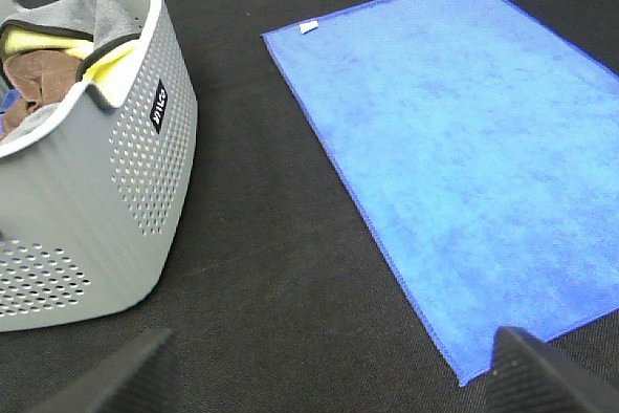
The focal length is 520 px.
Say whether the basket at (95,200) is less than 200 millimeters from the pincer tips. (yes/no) no
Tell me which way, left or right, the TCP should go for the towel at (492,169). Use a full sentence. To center on the towel at (492,169), the arm must translate right.
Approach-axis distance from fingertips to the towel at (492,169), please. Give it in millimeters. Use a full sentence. Counting only the direction the gripper points, the towel at (492,169) is ahead of the jaw tips by 398 millimeters.
